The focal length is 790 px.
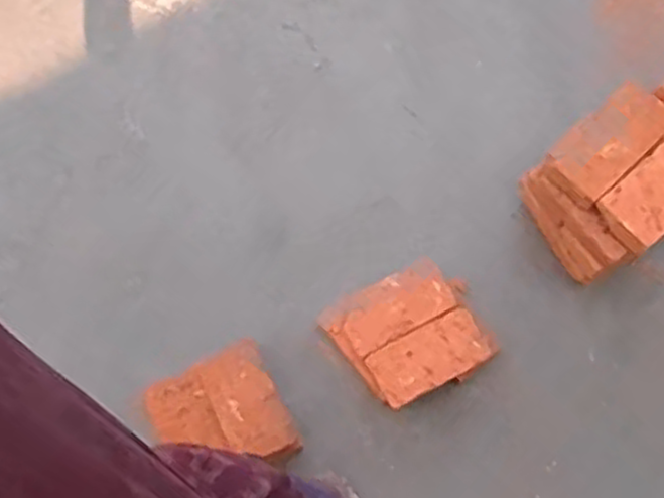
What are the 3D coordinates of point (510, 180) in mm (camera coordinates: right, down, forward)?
(337, -127, 1468)

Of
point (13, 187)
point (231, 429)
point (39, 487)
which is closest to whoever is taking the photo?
point (39, 487)

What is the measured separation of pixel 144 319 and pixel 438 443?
1.861 ft

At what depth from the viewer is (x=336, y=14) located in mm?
1599

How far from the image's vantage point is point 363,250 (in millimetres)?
1462

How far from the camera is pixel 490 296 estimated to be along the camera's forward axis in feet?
4.577

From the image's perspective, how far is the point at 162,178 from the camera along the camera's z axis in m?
1.511

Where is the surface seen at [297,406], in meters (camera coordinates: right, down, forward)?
(-0.059, 0.280, 1.388)

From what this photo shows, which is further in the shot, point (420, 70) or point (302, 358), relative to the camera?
point (420, 70)

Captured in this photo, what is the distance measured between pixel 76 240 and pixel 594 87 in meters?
1.030

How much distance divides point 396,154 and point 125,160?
509 millimetres

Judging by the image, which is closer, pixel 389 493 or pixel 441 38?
pixel 389 493

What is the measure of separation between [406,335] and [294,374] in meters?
0.223

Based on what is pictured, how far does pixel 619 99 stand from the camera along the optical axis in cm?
119.7

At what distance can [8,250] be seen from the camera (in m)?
1.404

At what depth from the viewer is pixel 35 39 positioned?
159.1 cm

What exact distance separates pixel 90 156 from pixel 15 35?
1.023ft

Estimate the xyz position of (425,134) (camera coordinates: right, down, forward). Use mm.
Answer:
(183, -220, 1521)

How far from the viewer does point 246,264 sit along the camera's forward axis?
1.473m

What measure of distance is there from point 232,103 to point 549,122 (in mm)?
618

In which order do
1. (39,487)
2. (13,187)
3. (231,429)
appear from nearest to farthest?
(39,487) < (231,429) < (13,187)

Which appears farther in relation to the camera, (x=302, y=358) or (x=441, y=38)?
(x=441, y=38)

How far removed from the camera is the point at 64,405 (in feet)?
0.861
